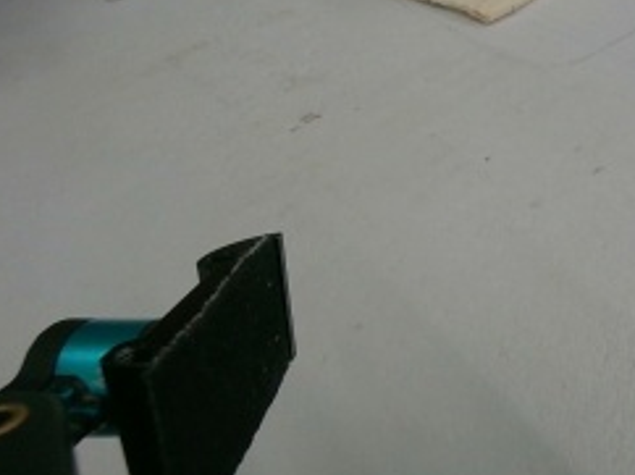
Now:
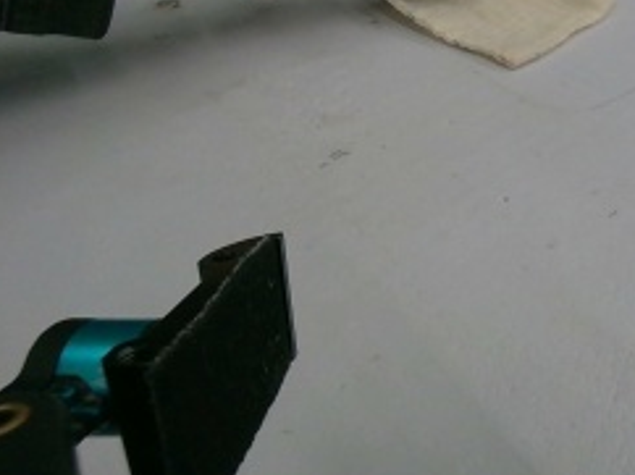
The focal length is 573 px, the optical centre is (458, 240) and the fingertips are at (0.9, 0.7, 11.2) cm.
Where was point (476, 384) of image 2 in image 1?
[463, 349]
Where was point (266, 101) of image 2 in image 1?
[230, 64]
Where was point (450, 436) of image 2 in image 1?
[439, 404]
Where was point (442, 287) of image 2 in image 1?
[424, 251]
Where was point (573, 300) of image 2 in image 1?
[559, 259]
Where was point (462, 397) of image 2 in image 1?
[450, 363]
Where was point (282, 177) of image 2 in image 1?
[251, 143]
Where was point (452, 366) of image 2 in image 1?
[438, 331]
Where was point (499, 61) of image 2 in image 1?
[474, 17]
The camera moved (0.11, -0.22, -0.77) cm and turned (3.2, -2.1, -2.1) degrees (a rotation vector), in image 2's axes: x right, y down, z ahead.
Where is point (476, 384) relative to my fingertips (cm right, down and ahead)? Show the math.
Match in image 1: (463, 349)
Lens distortion: small
Corrected for the turn = (463, 349) rotated by (-3.2, 2.1, 2.1) degrees = (480, 383)
Shift in x = 480 − 476 = 4 px, too small to triangulate
Depth by eye ≈ 17.7 cm
Right of the camera = (x − centre x) × depth / focal length = (476 − 458) × 17.7 / 573 = 0.6 cm
Down from the camera = (y − centre y) × depth / focal length = (384 − 240) × 17.7 / 573 = 4.4 cm
From the fingertips = (right, down, depth) − fingertips = (0.6, 4.4, 17.7) − (0.9, 0.7, 11.2) = (-0.3, 3.7, 6.5) cm
Between the fingers? no
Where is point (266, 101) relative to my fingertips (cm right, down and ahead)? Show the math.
Match in image 1: (230, 64)
Lens distortion: small
Corrected for the turn = (230, 64) rotated by (-3.2, 2.1, 2.1) degrees = (263, 93)
Shift in y = 93 − 101 = -8 px, too small to triangulate
Depth by eye ≈ 30.3 cm
Right of the camera = (x − centre x) × depth / focal length = (266 − 458) × 30.3 / 573 = -10.2 cm
Down from the camera = (y − centre y) × depth / focal length = (101 − 240) × 30.3 / 573 = -7.4 cm
From the fingertips = (right, down, depth) − fingertips = (-10.2, -7.4, 30.3) − (0.9, 0.7, 11.2) = (-11.1, -8.1, 19.1) cm
Between the fingers? no
